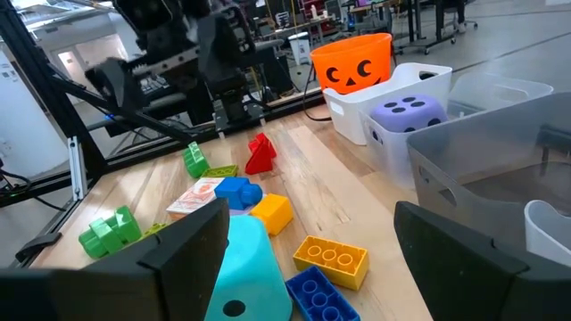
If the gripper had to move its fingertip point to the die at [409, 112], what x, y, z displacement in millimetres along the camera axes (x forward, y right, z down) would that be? 255, 143, -81
